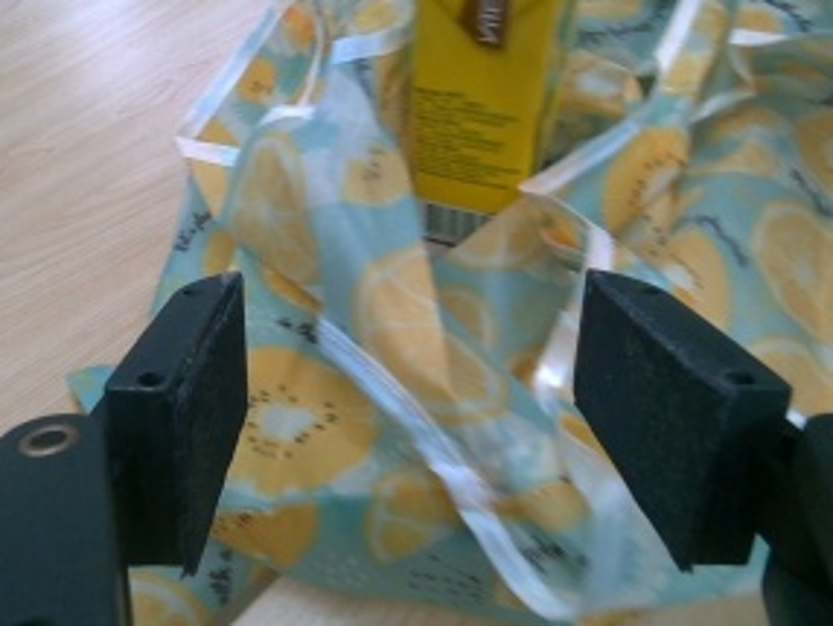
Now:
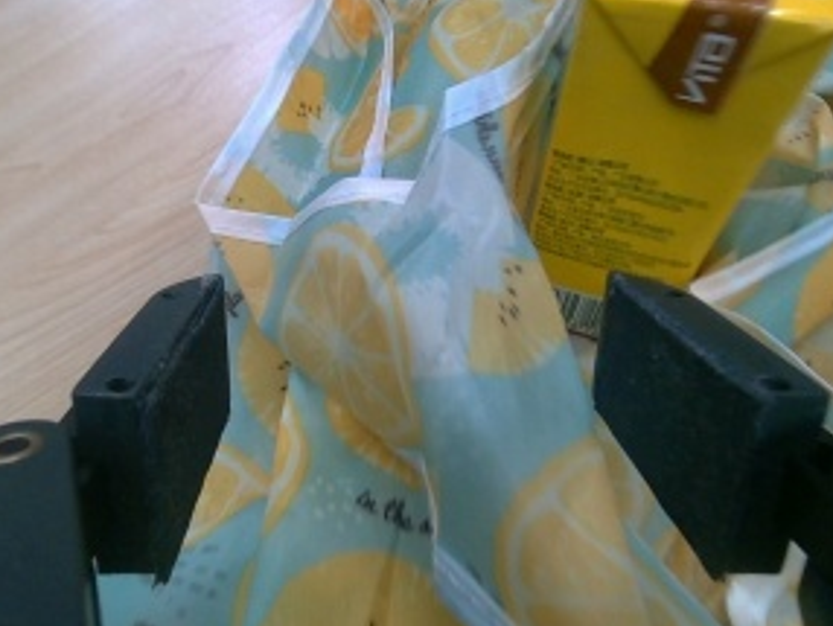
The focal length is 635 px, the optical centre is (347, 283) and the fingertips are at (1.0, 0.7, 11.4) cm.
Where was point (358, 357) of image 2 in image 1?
[277, 217]
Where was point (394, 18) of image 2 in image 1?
[329, 26]
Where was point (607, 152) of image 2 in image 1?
[447, 85]
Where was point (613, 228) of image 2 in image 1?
[465, 146]
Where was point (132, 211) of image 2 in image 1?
[127, 178]
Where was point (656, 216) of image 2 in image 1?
[490, 133]
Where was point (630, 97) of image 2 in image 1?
[452, 42]
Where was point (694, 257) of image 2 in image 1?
[523, 165]
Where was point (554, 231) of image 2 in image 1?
[428, 154]
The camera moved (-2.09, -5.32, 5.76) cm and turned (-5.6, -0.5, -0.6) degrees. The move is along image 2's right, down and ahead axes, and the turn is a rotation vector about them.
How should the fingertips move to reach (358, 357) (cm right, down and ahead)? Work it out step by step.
Same point in image 1: (277, 217)
Lens distortion: small
Without the rotation = (277, 217) rotated by (5.6, 0.5, 0.6) degrees = (283, 153)
Parallax in y = 153 - 357 = -204 px
Pixels from centre = 153 - 283 = -130 px
Depth = (focal length · move down - pixels from centre · move ahead) / parallax = (635 · (-5.32) - (-130) · 5.76) / (-204) = (-3378.2 - (-748.8)) / (-204) = -2629.4 / (-204) = 12.9 cm
Right of the camera = (x - centre x) · depth / focal length = (358 - 347) · 12.9 / 635 = 0.2 cm
Down from the camera = (y - centre y) · depth / focal length = (357 - 283) · 12.9 / 635 = 1.5 cm
From the fingertips = (right, down, depth) - fingertips = (0.2, 1.5, 12.9) - (1.0, 0.7, 11.4) = (-0.8, 0.8, 1.5) cm
If I closed now, would that point be between the fingertips? maybe
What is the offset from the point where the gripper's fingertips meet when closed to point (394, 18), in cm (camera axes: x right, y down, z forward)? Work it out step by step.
Same point in image 1: (329, 26)
Lens distortion: small
Without the rotation = (329, 26) rotated by (5.6, 0.5, 0.6) degrees = (337, -50)
Parallax in y = -50 - 18 = -68 px
Pixels from centre = -50 - 283 = -333 px
Depth = (focal length · move down - pixels from centre · move ahead) / parallax = (635 · (-5.32) - (-333) · 5.76) / (-68) = (-3378.2 - (-1918.08)) / (-68) = -1460.12 / (-68) = 21.5 cm
Right of the camera = (x - centre x) · depth / focal length = (394 - 347) · 21.5 / 635 = 1.6 cm
Down from the camera = (y - centre y) · depth / focal length = (18 - 283) · 21.5 / 635 = -9.0 cm
From the fingertips = (right, down, depth) - fingertips = (1.6, -9.0, 21.5) - (1.0, 0.7, 11.4) = (0.6, -9.7, 10.1) cm
If I closed now, would that point be between the fingertips? no
